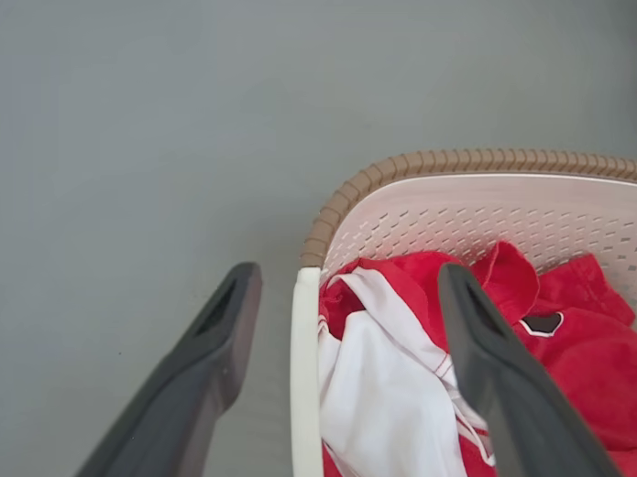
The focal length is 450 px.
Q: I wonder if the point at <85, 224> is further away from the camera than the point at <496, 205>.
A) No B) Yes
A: B)
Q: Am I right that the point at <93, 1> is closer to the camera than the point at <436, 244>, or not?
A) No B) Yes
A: A)
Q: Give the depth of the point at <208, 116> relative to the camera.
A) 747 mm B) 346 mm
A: B)
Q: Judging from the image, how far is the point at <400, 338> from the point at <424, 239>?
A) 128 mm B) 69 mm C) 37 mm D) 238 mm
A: B)
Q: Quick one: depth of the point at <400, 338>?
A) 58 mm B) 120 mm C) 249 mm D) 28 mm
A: C)
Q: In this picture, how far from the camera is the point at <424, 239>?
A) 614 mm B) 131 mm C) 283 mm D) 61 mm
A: C)
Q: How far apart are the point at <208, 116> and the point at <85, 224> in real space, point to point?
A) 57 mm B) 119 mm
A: B)
